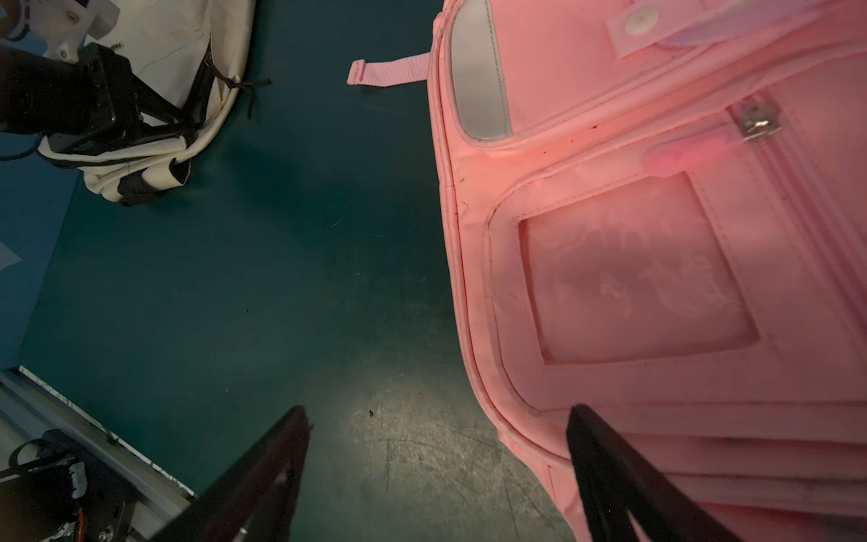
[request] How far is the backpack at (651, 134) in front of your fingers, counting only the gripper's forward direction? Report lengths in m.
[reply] 0.080m
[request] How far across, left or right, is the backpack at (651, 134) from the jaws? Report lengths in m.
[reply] 0.095m to the right
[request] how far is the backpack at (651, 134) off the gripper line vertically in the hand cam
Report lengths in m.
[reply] 0.075m up
